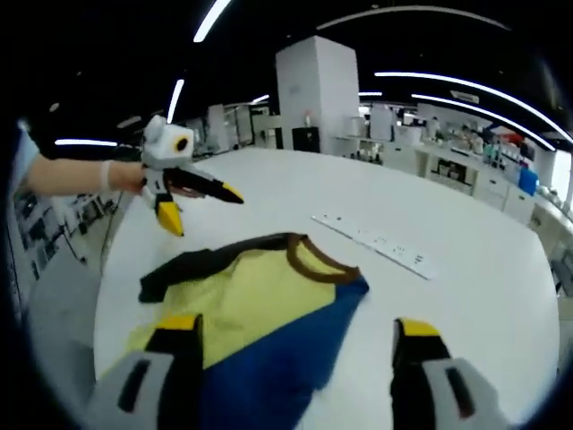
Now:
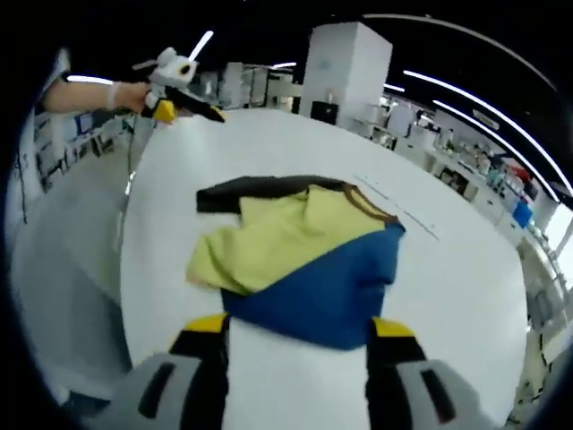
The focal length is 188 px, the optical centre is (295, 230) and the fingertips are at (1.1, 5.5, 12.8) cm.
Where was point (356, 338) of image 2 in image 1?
out of view
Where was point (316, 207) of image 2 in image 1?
[240, 284]
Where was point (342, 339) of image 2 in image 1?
out of view
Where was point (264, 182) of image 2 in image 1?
[196, 260]
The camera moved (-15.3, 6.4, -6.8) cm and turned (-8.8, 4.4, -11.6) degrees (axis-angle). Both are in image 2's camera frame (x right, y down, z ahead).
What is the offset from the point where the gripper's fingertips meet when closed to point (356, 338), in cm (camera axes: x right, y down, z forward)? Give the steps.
Match in image 1: out of view, so can't triangulate
Estimated depth ≈ 17.2 cm
Right of the camera ≈ 6.6 cm
Down from the camera ≈ 11.7 cm
From the fingertips = (right, down, depth) - fingertips = (6.6, 11.7, 17.2) - (1.1, 5.5, 12.8) = (5.5, 6.2, 4.4) cm
Would the fingertips close on that exact spot? no
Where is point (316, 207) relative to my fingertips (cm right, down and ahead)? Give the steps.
Match in image 1: (240, 284)
Lens distortion: small
Corrected for the turn = (240, 284) rotated by (8.8, -4.4, 11.6) degrees = (219, 242)
Parallax in x = 219 - 316 = -97 px
Pixels from centre = 219 - 295 = -76 px
Depth = (focal length × move right - pixels from centre × move ahead) / parallax = (188 × (-15.3) - (-76) × (-6.8)) / (-97) = (-2876.4 - 516.8) / (-97) = -3393.2 / (-97) = 35.0 cm
Right of the camera = (x - centre x) × depth / focal length = (316 - 295) × 35.0 / 188 = 3.9 cm
Down from the camera = (y - centre y) × depth / focal length = (207 - 230) × 35.0 / 188 = -4.3 cm
From the fingertips = (right, down, depth) - fingertips = (3.9, -4.3, 35.0) - (1.1, 5.5, 12.8) = (2.8, -9.8, 22.2) cm
Would the fingertips close on that exact spot? no
